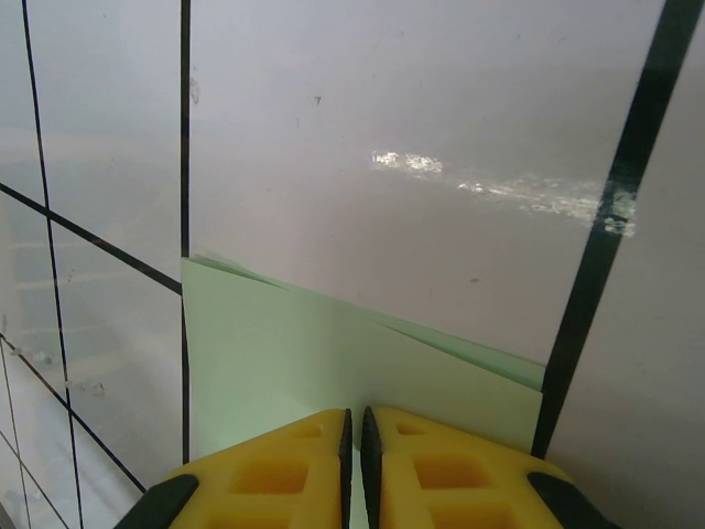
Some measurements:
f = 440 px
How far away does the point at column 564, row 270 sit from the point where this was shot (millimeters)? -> 64 mm
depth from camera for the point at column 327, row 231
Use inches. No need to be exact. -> 4 in
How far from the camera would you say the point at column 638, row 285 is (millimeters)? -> 58 mm
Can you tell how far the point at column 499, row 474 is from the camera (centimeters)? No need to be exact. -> 6 cm
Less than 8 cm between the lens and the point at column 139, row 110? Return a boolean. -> False
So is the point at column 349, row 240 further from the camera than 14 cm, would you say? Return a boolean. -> False
